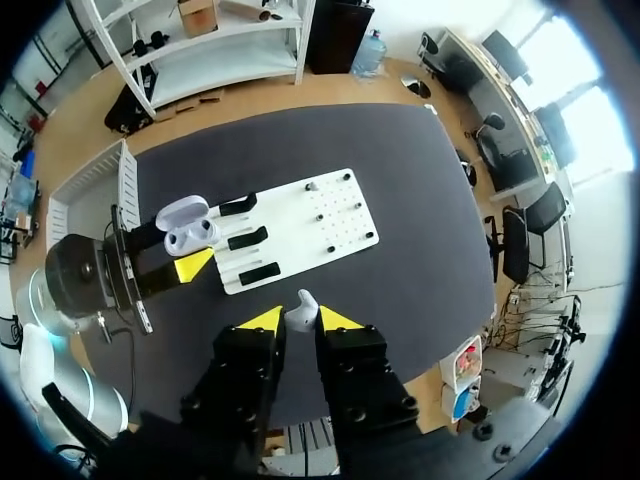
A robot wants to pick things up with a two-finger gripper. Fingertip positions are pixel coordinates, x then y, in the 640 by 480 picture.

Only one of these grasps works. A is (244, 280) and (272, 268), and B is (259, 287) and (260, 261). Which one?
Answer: B

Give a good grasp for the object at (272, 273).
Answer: [[256, 261], [264, 285]]

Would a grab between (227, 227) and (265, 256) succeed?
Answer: Yes

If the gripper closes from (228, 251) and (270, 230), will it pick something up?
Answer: Yes

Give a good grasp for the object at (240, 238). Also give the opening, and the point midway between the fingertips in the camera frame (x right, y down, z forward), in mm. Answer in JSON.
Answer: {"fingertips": [[245, 229], [252, 252]], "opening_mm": 41, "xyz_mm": [-98, 12, 349]}

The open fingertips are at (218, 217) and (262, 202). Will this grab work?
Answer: Yes

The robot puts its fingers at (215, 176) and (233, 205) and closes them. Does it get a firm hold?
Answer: No

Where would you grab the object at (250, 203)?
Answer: [[236, 197], [242, 219]]

